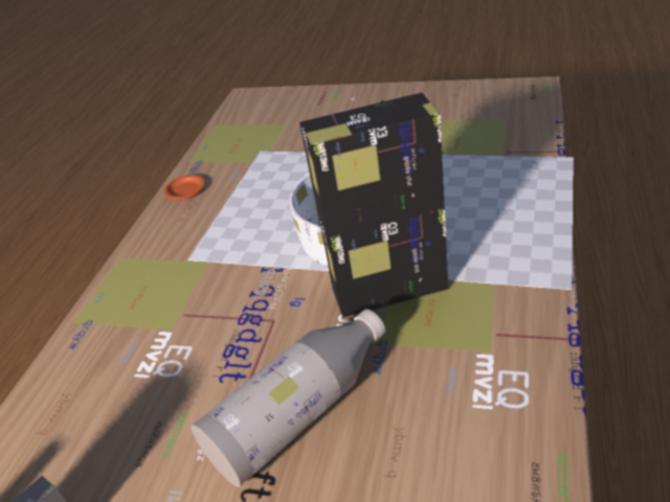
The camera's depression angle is 39°.
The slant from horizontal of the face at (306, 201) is 86°.
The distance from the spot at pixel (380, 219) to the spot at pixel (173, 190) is 423 millimeters.
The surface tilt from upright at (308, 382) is 48°.
